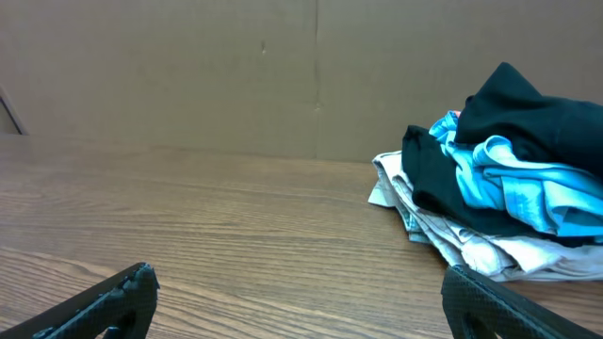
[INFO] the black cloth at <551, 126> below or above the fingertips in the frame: above
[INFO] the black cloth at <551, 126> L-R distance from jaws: 24.4cm to the right
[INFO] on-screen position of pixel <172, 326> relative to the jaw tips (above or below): below
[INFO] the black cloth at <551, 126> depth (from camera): 29.3cm
